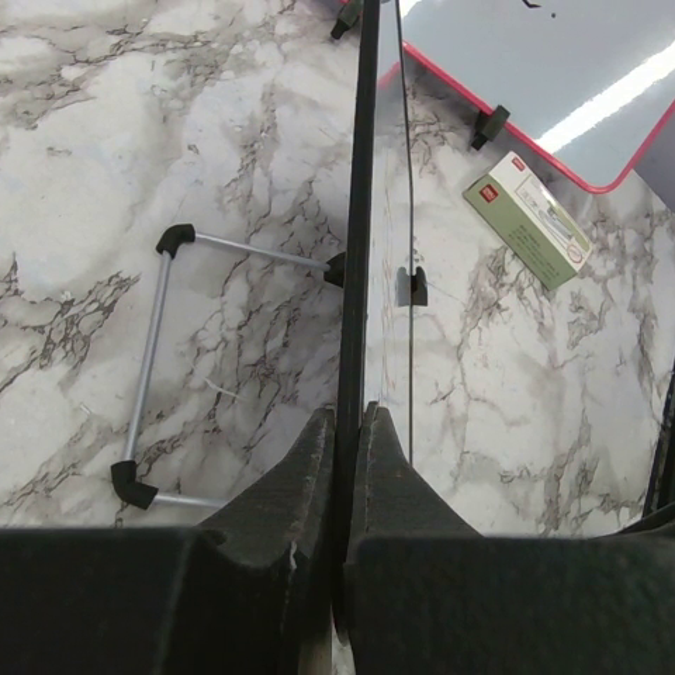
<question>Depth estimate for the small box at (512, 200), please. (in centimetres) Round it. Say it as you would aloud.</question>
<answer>forty-nine centimetres</answer>
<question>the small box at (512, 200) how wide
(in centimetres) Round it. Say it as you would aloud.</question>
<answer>five centimetres</answer>
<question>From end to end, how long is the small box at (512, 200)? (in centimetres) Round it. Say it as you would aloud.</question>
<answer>eleven centimetres</answer>
